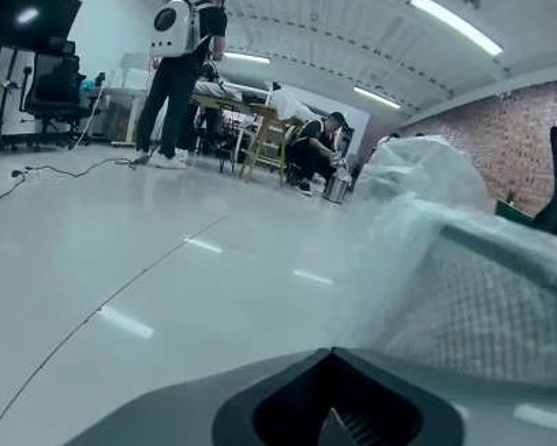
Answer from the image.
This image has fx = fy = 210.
3D distance between the spot at pixel [273, 313] and the spot at pixel [516, 186] ... 2.7 metres.
the spot at pixel [317, 158] depth ... 2.5 metres.
nearer of the spot at pixel [220, 94] and the spot at pixel [231, 302] ... The spot at pixel [231, 302].
distance camera to the spot at pixel [230, 184] ... 1.7 metres.
the spot at pixel [273, 313] camera depth ... 0.4 metres.
foreground pick, the spot at pixel [516, 186] vs the spot at pixel [215, 209] ... The spot at pixel [215, 209].
the spot at pixel [231, 302]–the spot at pixel [230, 184] distance ... 1.4 metres.
